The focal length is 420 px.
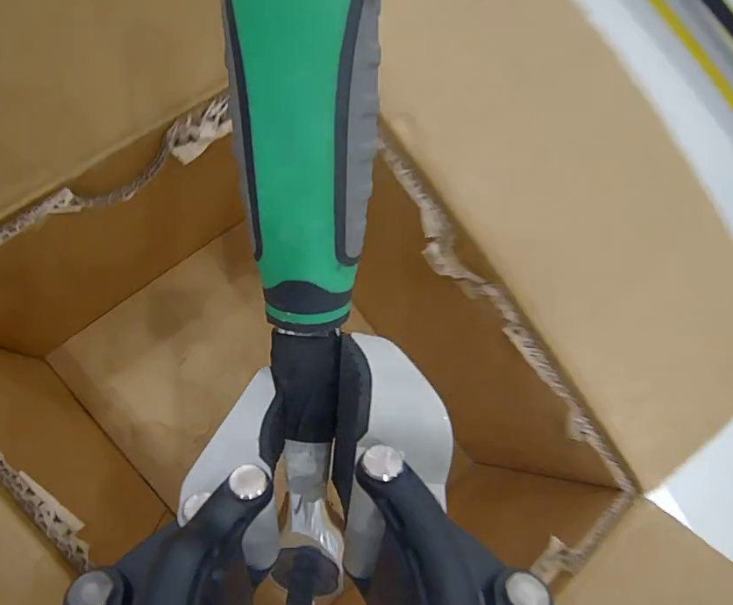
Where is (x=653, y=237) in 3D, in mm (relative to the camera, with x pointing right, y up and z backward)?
(151, 33, -237)

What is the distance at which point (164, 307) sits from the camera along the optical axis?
31.0 cm

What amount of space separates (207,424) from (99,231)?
165 millimetres

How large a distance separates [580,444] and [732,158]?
2.00m

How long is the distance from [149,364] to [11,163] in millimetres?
180

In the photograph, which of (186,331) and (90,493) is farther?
(186,331)

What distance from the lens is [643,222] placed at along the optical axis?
0.24 m

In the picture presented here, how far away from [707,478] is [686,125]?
1212mm

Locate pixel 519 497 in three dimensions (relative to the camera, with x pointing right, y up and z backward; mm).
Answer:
(106, -140, -293)

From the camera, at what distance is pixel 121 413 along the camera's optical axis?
284mm

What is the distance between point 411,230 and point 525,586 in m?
0.19

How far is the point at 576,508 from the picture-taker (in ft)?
0.82

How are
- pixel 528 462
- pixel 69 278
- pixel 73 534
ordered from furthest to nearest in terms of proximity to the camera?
pixel 528 462
pixel 69 278
pixel 73 534

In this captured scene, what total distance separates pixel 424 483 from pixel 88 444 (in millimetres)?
248

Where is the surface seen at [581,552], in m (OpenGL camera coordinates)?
(0.116, -0.136, -0.222)

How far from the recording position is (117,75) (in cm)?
16.2

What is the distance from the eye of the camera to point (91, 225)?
0.632ft

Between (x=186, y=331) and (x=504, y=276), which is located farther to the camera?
(x=186, y=331)

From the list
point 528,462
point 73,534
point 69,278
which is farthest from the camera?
point 528,462

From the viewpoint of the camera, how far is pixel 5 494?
0.464 feet

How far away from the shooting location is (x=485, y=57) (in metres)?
0.23

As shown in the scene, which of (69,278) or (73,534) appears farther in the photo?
(69,278)

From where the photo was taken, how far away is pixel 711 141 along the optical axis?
5.405 ft
